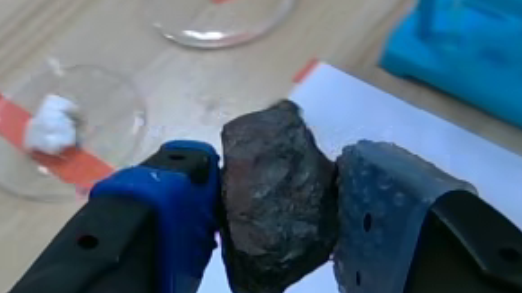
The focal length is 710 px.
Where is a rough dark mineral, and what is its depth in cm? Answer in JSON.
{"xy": [278, 198], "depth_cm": 13.3}
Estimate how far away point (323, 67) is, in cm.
37.8
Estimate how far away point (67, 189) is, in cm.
36.4
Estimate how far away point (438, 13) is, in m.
0.351
